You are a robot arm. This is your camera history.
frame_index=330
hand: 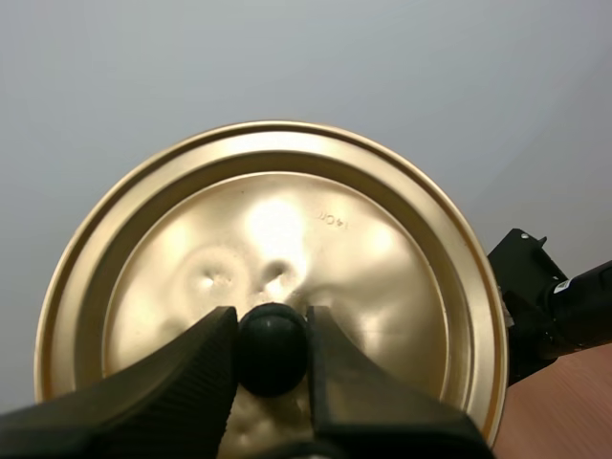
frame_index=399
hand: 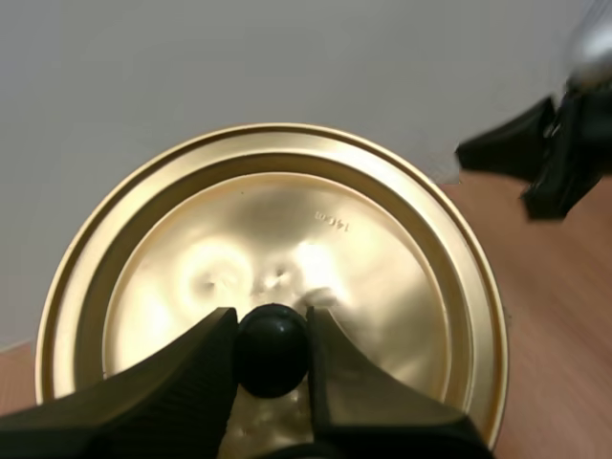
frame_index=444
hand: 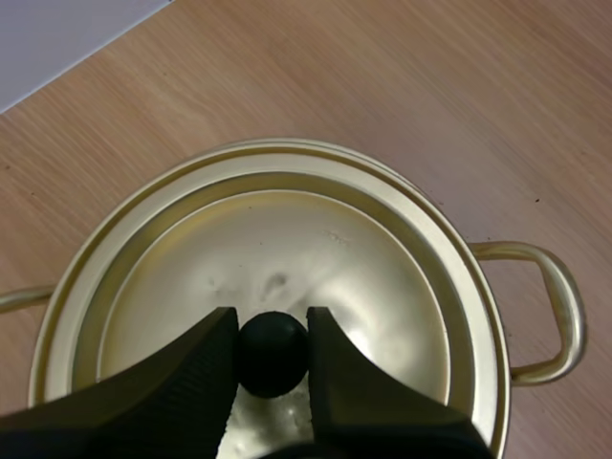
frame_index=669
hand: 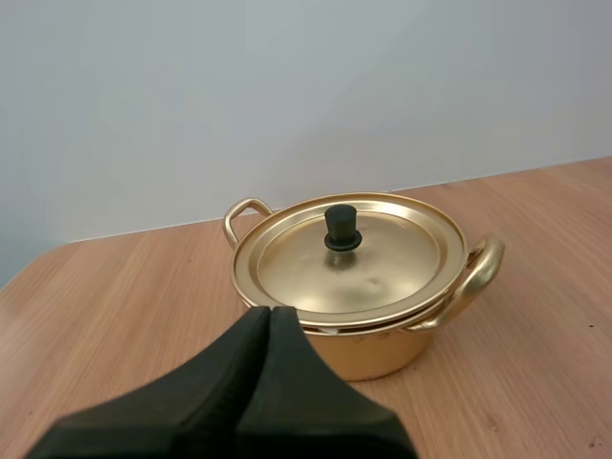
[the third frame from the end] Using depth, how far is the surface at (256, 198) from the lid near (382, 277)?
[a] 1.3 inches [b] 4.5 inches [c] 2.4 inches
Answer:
[c] 2.4 inches
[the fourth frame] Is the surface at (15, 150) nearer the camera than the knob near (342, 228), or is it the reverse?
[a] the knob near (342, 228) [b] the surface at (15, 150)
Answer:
[a] the knob near (342, 228)
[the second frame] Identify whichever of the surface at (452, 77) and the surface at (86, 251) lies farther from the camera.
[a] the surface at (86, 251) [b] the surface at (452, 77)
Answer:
[b] the surface at (452, 77)
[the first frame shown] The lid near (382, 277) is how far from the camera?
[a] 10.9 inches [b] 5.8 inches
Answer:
[b] 5.8 inches
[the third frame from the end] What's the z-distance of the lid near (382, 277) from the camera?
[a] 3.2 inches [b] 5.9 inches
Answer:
[b] 5.9 inches
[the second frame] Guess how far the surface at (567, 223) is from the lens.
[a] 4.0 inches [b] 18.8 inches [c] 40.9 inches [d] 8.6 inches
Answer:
[b] 18.8 inches
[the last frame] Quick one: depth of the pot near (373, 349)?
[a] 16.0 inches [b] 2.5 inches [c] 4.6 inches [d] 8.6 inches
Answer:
[d] 8.6 inches
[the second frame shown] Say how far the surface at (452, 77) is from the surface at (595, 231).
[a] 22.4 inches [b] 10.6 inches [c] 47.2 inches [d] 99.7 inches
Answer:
[b] 10.6 inches
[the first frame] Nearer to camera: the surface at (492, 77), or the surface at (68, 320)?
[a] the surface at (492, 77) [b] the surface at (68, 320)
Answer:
[b] the surface at (68, 320)
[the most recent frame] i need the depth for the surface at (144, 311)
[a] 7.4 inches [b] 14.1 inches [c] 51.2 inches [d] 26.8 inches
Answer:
[b] 14.1 inches
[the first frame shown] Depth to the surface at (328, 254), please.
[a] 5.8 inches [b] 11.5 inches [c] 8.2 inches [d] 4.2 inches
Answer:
[a] 5.8 inches
